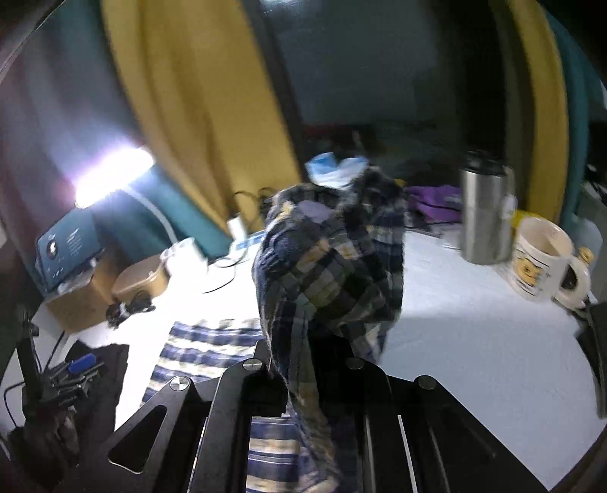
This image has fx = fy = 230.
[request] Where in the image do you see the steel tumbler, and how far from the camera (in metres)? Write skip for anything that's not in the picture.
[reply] (485, 212), 0.240 m
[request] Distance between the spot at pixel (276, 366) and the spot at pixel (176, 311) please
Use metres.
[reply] 0.429
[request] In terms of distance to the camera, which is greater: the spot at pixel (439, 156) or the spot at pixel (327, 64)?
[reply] spot at pixel (439, 156)
